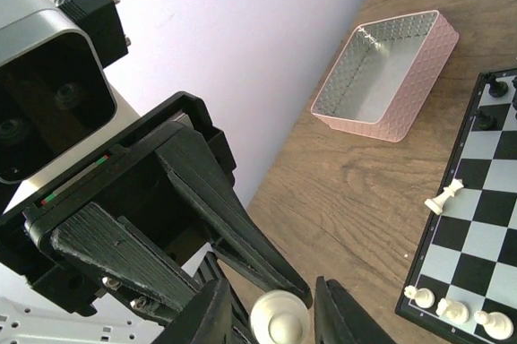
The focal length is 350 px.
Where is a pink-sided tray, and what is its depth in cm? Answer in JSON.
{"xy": [390, 63], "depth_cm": 55.5}
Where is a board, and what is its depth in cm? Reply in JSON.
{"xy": [484, 253], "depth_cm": 30.7}
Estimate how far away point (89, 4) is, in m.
0.105
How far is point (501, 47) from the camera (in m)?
0.404
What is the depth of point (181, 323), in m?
0.067
